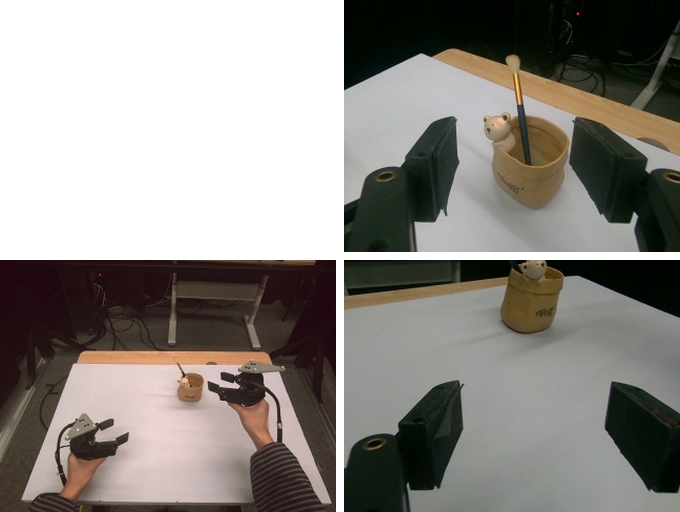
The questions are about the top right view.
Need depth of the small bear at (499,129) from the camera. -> 21.9cm
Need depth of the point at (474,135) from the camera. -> 35.4cm
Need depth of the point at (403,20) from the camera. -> 112.3cm
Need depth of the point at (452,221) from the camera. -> 25.2cm
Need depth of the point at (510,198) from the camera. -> 27.1cm
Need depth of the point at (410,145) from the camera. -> 34.2cm
